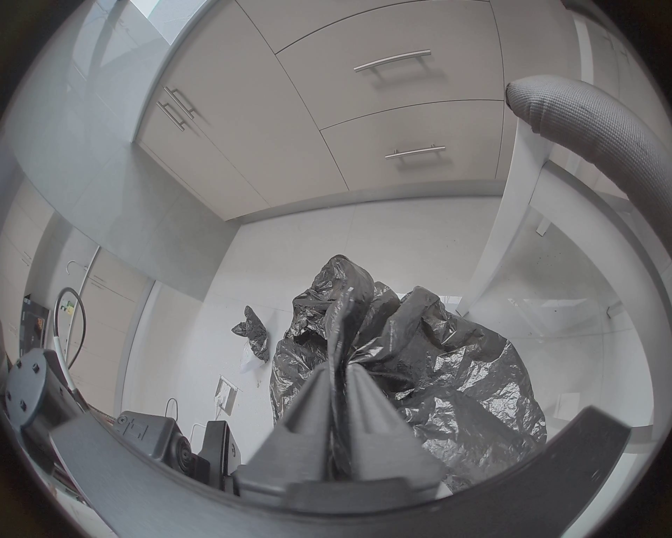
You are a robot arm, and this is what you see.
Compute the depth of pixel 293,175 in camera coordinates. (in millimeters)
570 mm
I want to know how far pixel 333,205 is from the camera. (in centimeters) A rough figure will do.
74 cm
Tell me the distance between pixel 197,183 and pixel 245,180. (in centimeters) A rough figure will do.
30 cm
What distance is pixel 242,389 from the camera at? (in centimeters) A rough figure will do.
52 cm
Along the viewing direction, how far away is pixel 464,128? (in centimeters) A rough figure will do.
29 cm
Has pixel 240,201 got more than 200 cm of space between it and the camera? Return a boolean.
false
